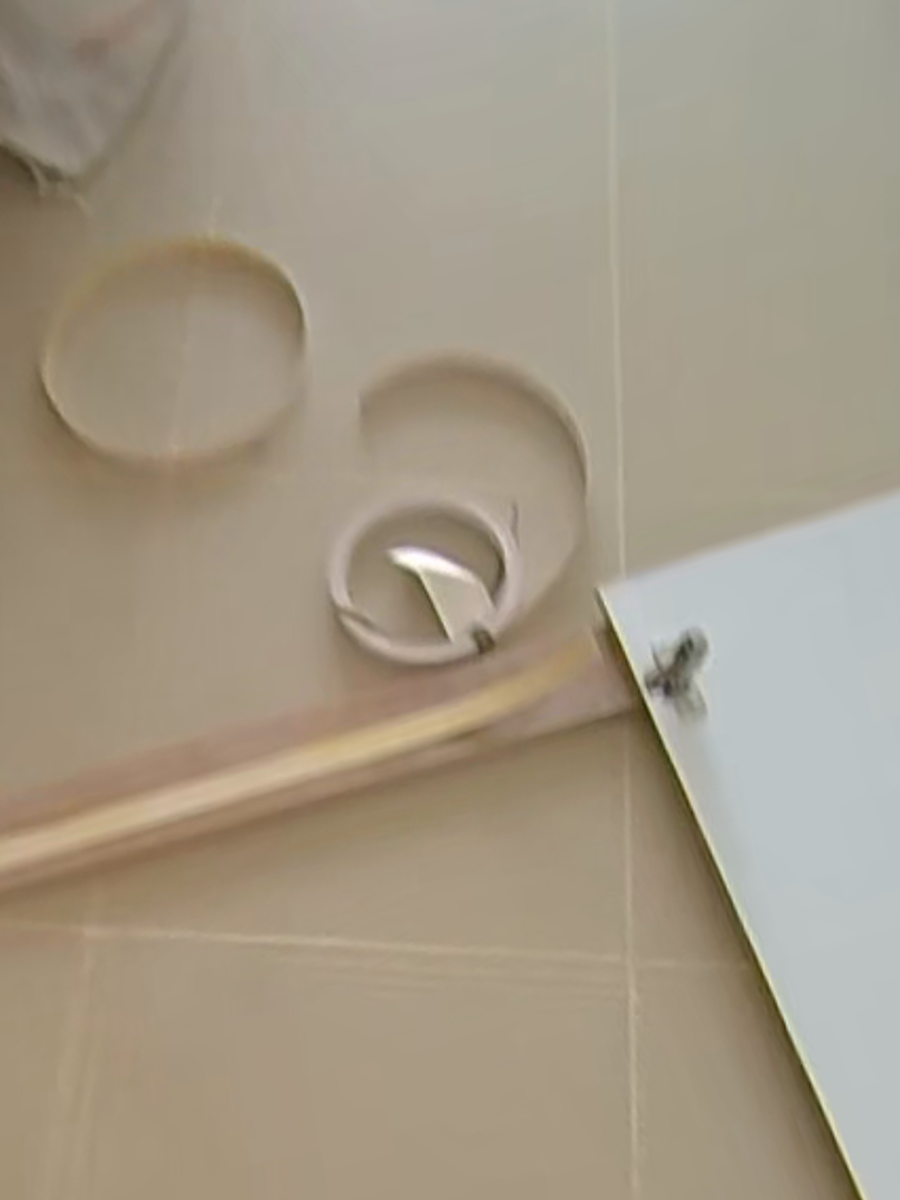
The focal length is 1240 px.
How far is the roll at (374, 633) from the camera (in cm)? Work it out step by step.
Edge pixels: (326, 579), (521, 579)
Actual size: about 16.8 cm
Size in pixels = 521 - 326 = 195 px
Depth = focal length * actual size / size in pixels = 1240 * 16.8 / 195 = 106.8 cm
